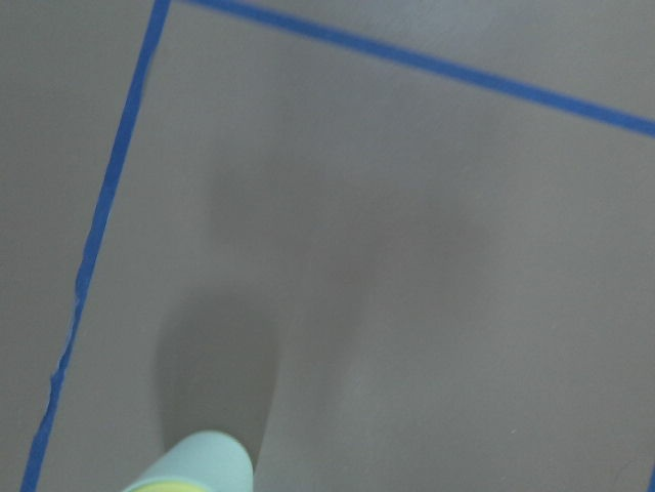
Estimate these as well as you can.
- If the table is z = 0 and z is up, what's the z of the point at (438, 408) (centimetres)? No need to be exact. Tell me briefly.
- The point at (438, 408) is 0 cm above the table.
